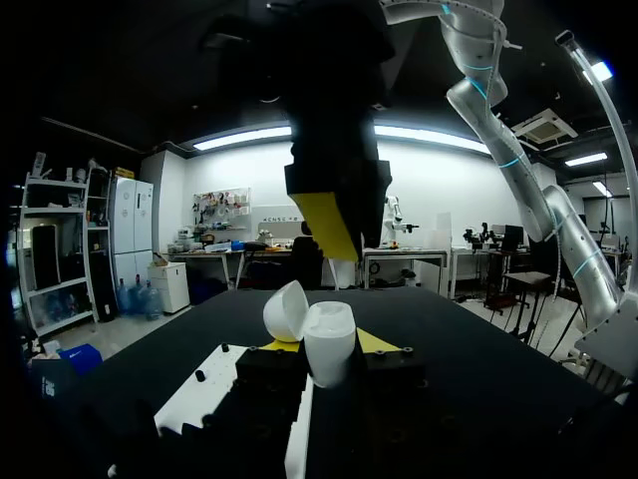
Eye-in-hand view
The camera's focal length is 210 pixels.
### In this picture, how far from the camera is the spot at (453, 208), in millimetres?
Maybe 3014 mm.

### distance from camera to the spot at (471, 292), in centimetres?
288.0 cm, roughly.

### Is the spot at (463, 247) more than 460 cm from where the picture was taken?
Nope

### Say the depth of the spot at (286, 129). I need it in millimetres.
It's about 2510 mm away.

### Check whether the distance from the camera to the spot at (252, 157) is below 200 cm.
Nope

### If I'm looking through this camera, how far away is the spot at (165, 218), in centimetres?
The camera is 265.0 cm from the spot at (165, 218).

